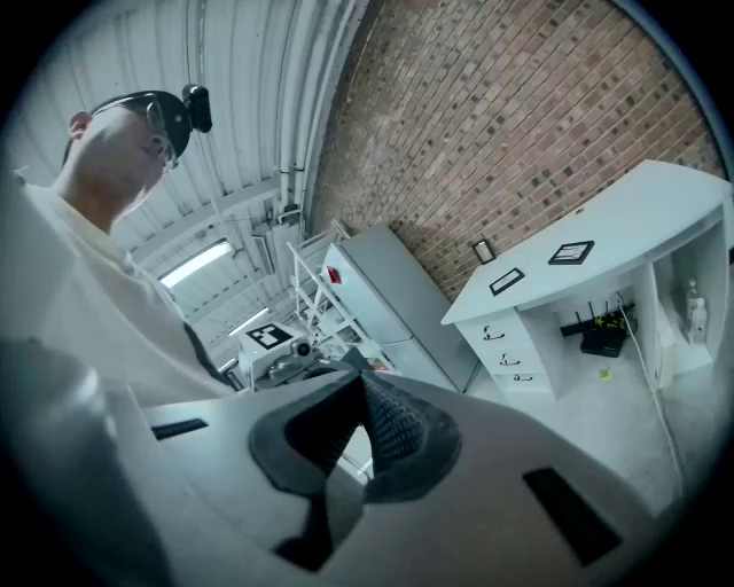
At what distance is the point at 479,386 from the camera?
1075 mm

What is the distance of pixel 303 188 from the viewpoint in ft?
5.911

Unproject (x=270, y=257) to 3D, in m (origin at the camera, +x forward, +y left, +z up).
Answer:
(2.736, 1.607, 0.536)

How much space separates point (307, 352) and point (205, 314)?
3847 mm

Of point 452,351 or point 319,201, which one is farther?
point 319,201

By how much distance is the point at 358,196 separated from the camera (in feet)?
5.178

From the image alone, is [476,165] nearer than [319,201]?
Yes

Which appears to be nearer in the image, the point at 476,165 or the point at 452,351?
the point at 476,165

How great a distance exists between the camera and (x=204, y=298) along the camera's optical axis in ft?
8.512

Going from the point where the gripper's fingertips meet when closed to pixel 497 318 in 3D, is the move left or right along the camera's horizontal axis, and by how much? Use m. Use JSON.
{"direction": "right", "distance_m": 0.585}

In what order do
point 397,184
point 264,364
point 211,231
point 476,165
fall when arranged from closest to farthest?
point 264,364 < point 476,165 < point 397,184 < point 211,231

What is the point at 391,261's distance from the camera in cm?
132.0

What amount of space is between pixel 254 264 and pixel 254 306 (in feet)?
4.857

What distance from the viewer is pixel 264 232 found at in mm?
2201

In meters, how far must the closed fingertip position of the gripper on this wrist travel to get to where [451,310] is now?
0.923

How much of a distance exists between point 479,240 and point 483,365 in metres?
1.066

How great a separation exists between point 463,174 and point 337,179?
49.22 inches

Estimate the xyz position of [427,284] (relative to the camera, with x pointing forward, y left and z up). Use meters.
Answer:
(1.375, -0.515, 0.031)

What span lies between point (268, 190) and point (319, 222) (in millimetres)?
816

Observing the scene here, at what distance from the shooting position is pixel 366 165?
1300 mm

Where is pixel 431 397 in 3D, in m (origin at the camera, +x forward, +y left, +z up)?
(0.074, -0.033, -0.054)

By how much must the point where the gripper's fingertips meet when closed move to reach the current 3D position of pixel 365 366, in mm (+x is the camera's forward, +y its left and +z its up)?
(1484, -16, -695)

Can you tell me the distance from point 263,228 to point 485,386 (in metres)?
3.063

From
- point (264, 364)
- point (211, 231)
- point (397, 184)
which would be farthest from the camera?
point (211, 231)

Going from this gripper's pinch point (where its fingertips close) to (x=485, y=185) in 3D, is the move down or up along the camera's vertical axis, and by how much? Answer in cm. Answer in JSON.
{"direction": "up", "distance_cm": 65.7}

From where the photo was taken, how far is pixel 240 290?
3063mm

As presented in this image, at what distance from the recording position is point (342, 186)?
164.4cm
